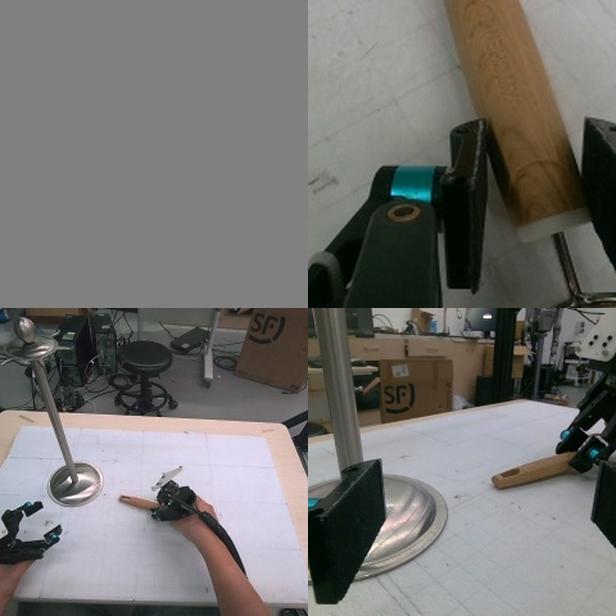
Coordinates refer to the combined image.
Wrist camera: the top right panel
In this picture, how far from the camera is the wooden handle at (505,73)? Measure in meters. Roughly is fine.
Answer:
Roughly 0.10 meters from the viewpoint.
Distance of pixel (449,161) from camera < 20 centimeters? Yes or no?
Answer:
yes
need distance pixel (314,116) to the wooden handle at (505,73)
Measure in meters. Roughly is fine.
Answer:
About 0.07 meters.
